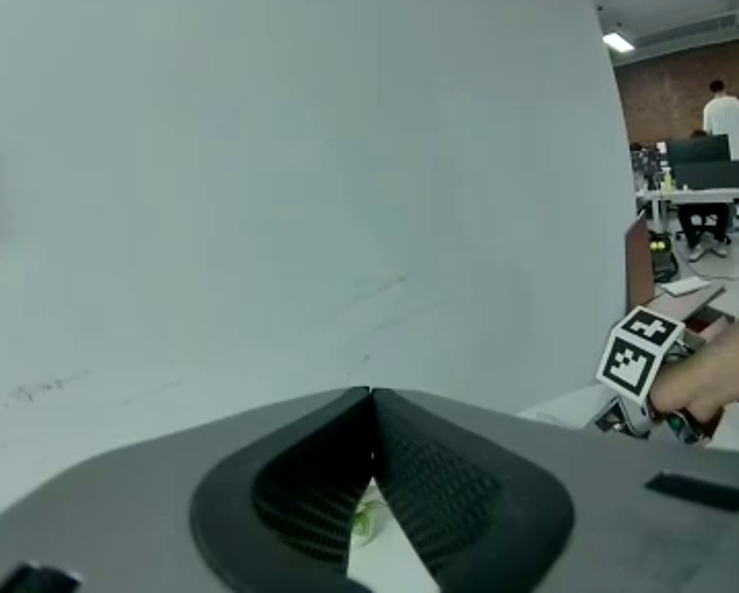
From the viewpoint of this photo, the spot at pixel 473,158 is 0.511 meters away.
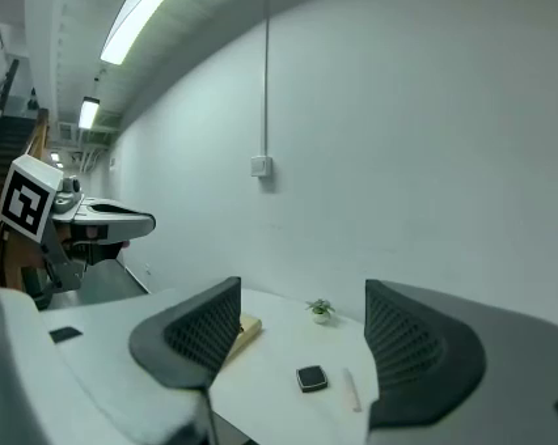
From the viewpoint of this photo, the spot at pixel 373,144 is 0.590 meters away.
